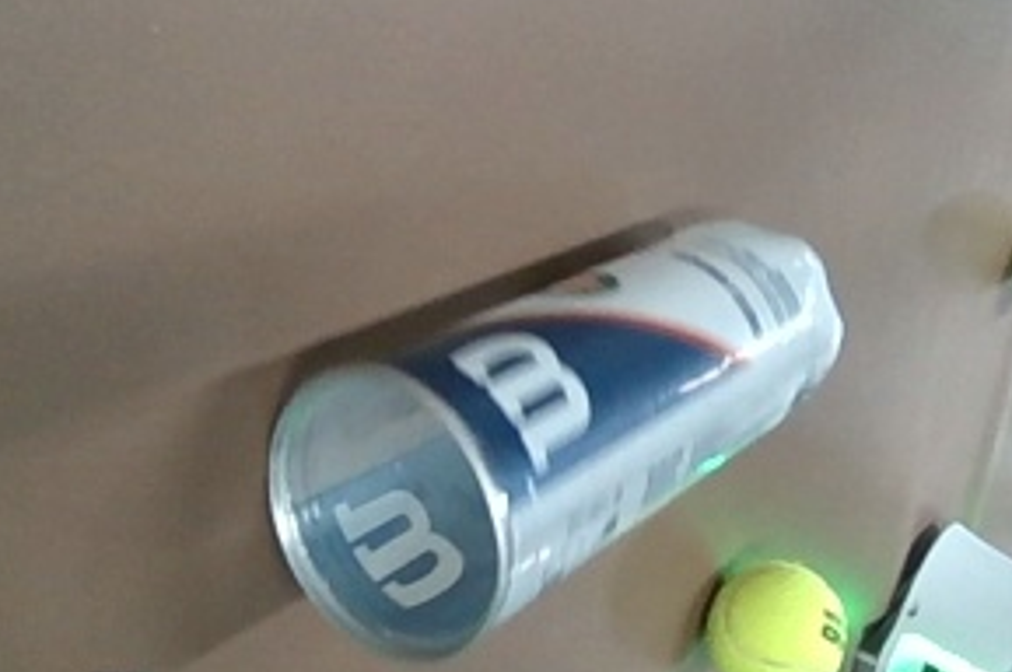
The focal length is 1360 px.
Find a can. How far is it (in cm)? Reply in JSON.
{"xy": [446, 474], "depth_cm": 32.6}
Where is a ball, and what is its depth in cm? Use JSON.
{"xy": [775, 614], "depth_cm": 63.2}
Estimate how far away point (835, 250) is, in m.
0.660
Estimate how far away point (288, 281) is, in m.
0.334
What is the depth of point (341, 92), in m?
0.331
